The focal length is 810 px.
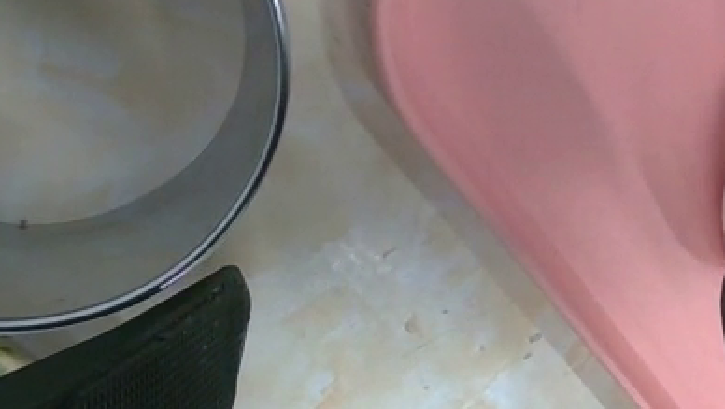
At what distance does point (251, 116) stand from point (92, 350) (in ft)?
0.16

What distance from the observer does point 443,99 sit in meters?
0.16

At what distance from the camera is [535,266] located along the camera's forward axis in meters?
0.18

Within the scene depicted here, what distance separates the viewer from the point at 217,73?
5.87 inches

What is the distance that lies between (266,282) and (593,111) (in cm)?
7.7

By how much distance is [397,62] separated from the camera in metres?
0.15

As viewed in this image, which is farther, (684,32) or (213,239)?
(684,32)

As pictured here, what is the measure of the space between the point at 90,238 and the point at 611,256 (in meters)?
0.11

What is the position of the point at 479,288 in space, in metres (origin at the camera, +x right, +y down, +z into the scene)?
(0.026, 0.019, 0.179)

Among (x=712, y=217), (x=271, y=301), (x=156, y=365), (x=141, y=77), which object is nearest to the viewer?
(x=156, y=365)

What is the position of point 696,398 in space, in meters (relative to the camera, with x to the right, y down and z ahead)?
(0.090, 0.053, 0.208)

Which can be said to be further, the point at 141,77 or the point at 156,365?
the point at 141,77

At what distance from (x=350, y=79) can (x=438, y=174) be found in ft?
0.09

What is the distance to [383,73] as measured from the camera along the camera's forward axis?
0.512 feet

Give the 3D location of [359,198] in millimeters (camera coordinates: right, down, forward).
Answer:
(0, -1, 165)

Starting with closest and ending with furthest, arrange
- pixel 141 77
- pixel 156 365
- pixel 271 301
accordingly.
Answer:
pixel 156 365 < pixel 141 77 < pixel 271 301

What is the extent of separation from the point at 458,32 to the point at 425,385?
0.262ft

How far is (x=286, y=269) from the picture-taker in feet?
0.54

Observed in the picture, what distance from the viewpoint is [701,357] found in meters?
0.20

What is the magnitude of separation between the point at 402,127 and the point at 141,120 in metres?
0.05

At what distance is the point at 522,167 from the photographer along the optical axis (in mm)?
170

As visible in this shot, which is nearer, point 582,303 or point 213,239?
point 213,239

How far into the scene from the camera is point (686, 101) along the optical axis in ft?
0.57
